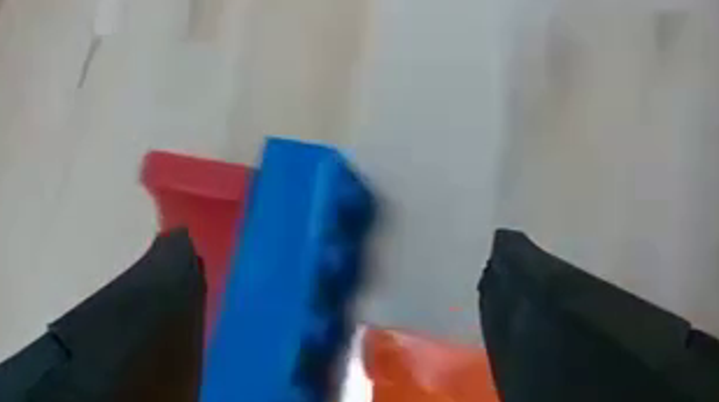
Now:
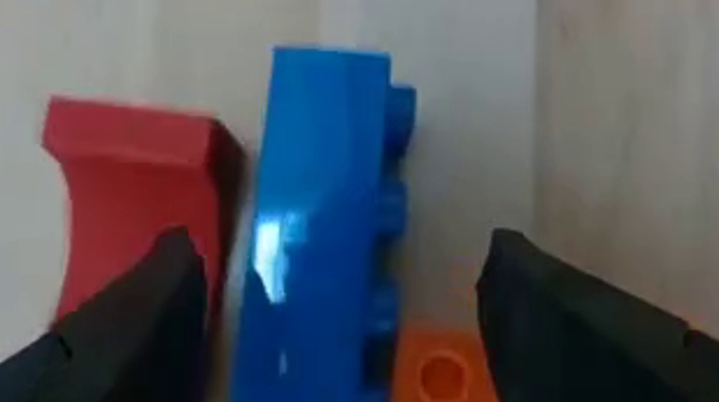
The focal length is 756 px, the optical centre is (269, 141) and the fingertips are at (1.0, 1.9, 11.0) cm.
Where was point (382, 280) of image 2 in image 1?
[326, 302]
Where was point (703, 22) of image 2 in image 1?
[636, 125]
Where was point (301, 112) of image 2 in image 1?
[277, 184]
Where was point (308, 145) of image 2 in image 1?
[279, 207]
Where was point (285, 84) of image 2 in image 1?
[270, 165]
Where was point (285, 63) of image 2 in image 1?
[272, 151]
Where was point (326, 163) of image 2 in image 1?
[290, 220]
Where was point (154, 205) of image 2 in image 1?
[211, 226]
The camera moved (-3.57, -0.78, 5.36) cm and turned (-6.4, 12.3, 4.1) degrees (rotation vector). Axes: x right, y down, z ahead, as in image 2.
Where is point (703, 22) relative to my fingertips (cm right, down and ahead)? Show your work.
In image 1: (636, 125)
Lens distortion: small
Corrected for the turn = (636, 125) rotated by (6.4, -12.3, -4.1) degrees = (450, 25)
Disparity in x = 450 - 703 = -253 px
Pixels from centre = 450 - 269 = 181 px
Depth = (focal length * move right - pixels from centre * move ahead) / disparity = (756 * (-3.57) - 181 * 5.36) / (-253) = (-2698.92 - 970.16) / (-253) = -3669.08 / (-253) = 14.5 cm
Right of the camera = (x - centre x) * depth / focal length = (703 - 269) * 14.5 / 756 = 8.3 cm
Down from the camera = (y - centre y) * depth / focal length = (22 - 141) * 14.5 / 756 = -2.3 cm
From the fingertips = (right, down, depth) - fingertips = (8.3, -2.3, 14.5) - (1.0, 1.9, 11.0) = (7.3, -4.2, 3.5) cm
Between the fingers? no
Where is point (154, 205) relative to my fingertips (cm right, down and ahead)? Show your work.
In image 1: (211, 226)
Lens distortion: small
Corrected for the turn = (211, 226) rotated by (6.4, -12.3, -4.1) degrees = (47, 153)
Disparity in x = 47 - 154 = -107 px
Pixels from centre = 47 - 269 = -222 px
Depth = (focal length * move right - pixels from centre * move ahead) / disparity = (756 * (-3.57) - (-222) * 5.36) / (-107) = (-2698.92 - (-1189.92)) / (-107) = -1509 / (-107) = 14.1 cm
Right of the camera = (x - centre x) * depth / focal length = (154 - 269) * 14.1 / 756 = -2.1 cm
Down from the camera = (y - centre y) * depth / focal length = (205 - 141) * 14.1 / 756 = 1.2 cm
From the fingertips = (right, down, depth) - fingertips = (-2.1, 1.2, 14.1) - (1.0, 1.9, 11.0) = (-3.1, -0.7, 3.1) cm
Between the fingers? no
